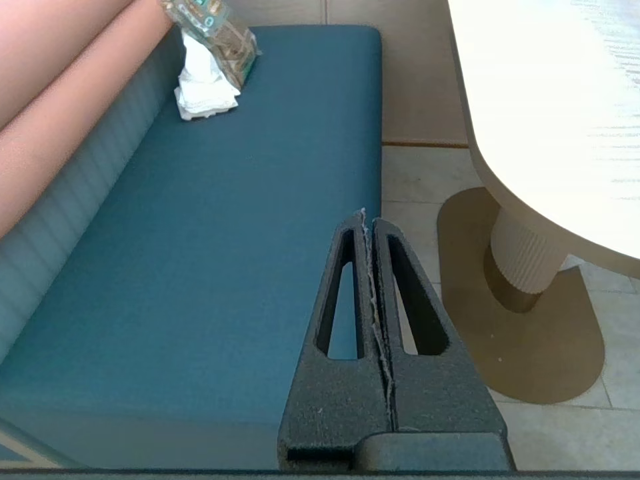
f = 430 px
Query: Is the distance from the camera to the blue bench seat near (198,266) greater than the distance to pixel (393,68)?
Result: no
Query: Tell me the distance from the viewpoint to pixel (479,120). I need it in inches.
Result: roughly 17.0 in
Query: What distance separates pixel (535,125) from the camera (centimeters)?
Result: roughly 42.6 cm
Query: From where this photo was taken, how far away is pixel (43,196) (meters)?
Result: roughly 0.716 m
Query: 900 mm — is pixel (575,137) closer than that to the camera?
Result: yes
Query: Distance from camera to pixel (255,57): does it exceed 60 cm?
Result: yes
